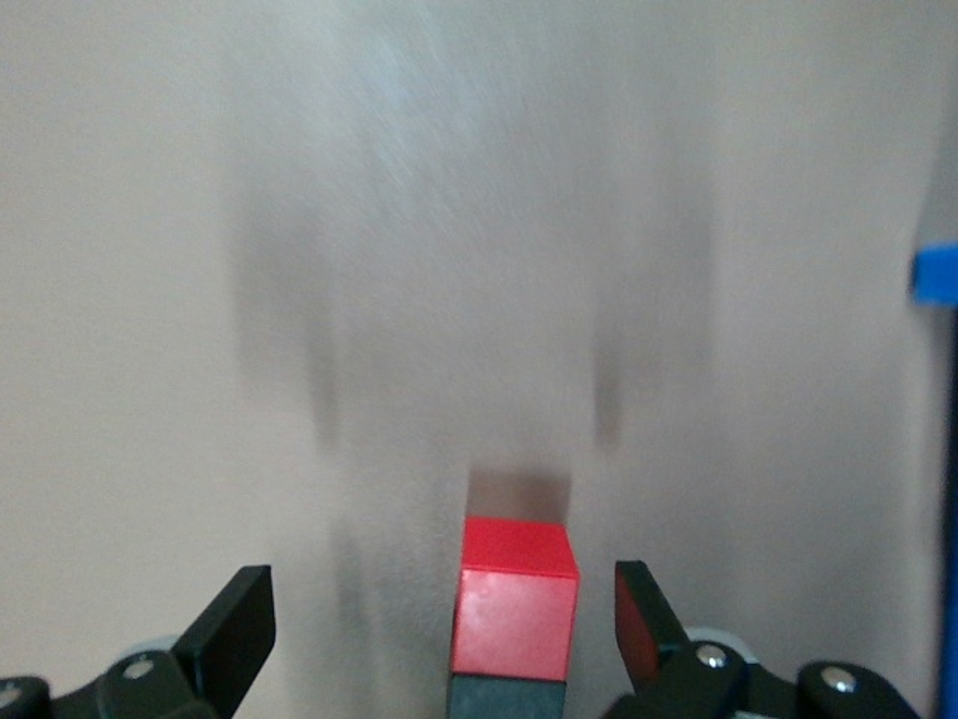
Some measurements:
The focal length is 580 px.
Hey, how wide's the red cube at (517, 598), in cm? Around 3.1 cm
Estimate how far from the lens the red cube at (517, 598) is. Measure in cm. Around 15.3 cm
